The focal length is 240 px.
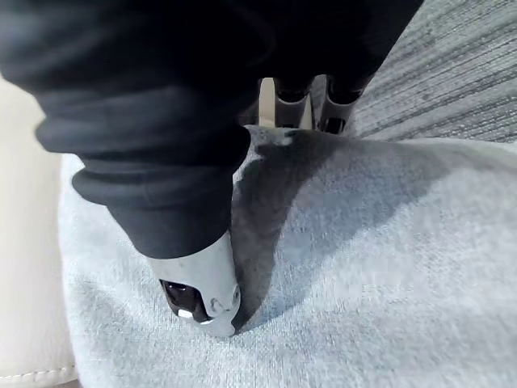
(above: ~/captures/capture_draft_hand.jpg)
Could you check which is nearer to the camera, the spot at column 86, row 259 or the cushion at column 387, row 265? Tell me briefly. That would be the cushion at column 387, row 265.
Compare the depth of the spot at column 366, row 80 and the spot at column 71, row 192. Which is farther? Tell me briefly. That's the spot at column 71, row 192.
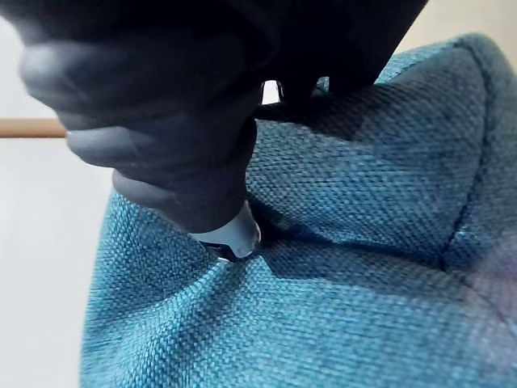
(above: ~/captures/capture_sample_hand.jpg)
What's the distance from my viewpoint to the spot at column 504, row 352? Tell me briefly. About 0.096 m from the camera.
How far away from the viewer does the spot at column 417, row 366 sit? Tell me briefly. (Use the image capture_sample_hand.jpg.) The depth is 0.100 m.
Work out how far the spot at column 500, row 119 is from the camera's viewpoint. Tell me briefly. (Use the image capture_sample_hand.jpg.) The spot at column 500, row 119 sits about 0.103 m away.
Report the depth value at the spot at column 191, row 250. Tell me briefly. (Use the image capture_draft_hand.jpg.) Its depth is about 0.064 m.
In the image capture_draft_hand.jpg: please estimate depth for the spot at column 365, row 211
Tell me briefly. Roughly 0.095 m from the viewpoint.
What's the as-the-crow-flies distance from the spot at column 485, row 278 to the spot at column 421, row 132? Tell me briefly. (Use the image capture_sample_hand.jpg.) Looks like 0.077 m.
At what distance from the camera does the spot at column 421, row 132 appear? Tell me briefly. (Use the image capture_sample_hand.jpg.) I'd estimate 0.103 m.
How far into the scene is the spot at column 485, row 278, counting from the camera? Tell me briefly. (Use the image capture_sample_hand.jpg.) The spot at column 485, row 278 sits about 0.113 m away.
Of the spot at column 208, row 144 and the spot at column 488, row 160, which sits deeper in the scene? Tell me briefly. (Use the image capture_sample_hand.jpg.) That would be the spot at column 488, row 160.
